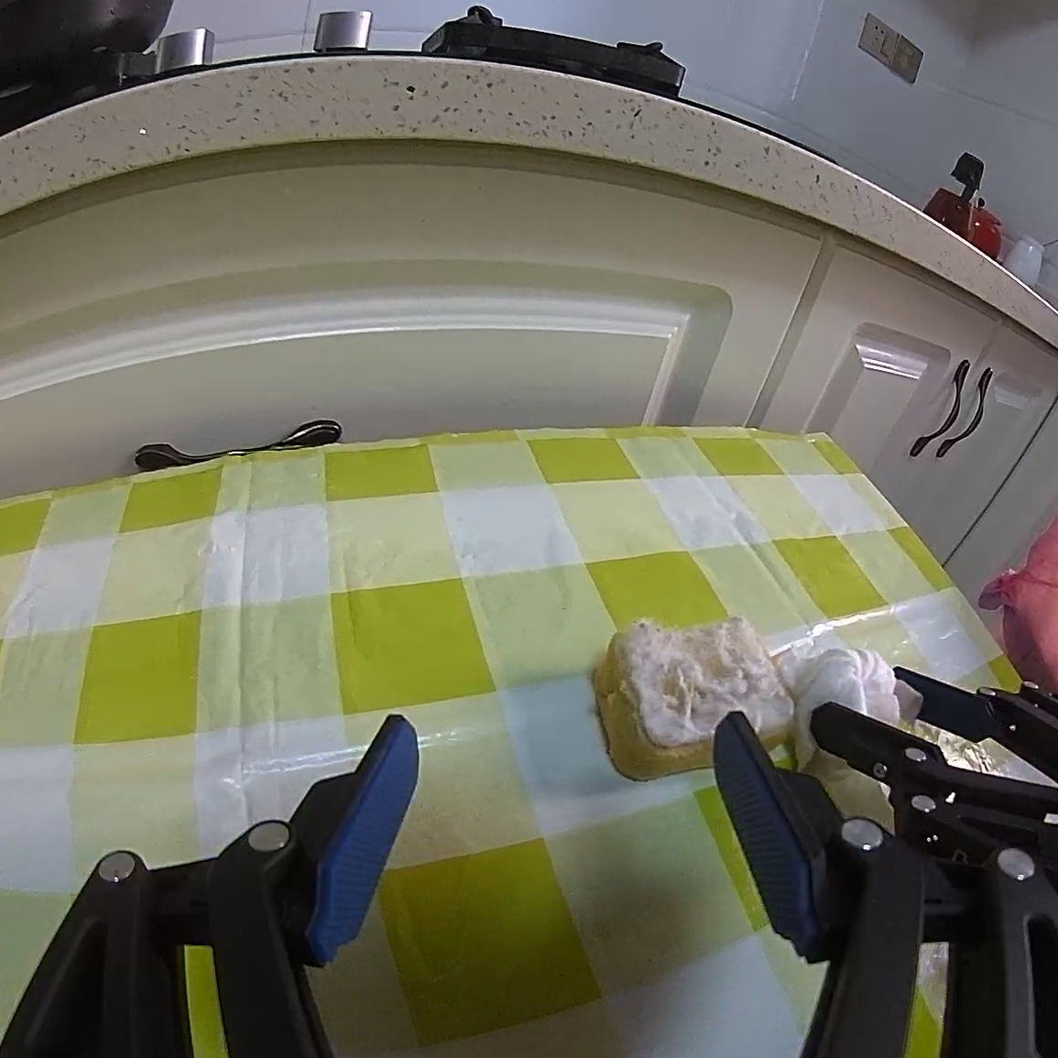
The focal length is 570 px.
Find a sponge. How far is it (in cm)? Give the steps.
Position in the image: (664, 682)
Edge pixels: (678, 629), (707, 766)
Span in the image = √((707 − 678)² + (766 − 629)²) = 140 px
True span ≈ 5.0 cm
Depth = focal length × true span / span in the image = 570 × 5.0 / 140 = 20.4 cm
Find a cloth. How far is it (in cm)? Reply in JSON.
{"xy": [146, 661], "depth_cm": 17.7}
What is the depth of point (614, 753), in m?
0.191
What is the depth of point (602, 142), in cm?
20.2
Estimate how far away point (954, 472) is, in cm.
61.2
